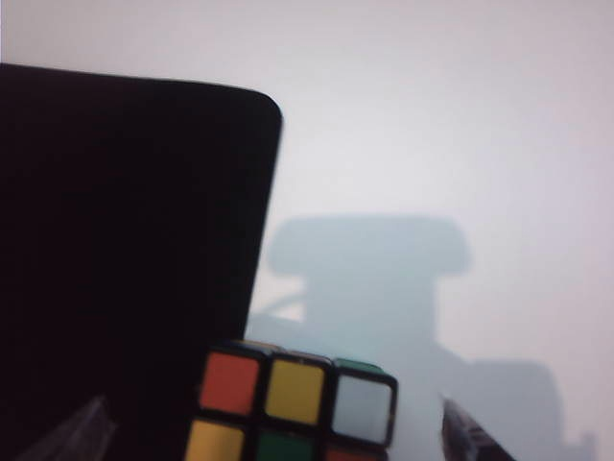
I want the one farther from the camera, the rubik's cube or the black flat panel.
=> black flat panel
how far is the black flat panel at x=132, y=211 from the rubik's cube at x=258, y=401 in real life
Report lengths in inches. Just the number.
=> 4.6
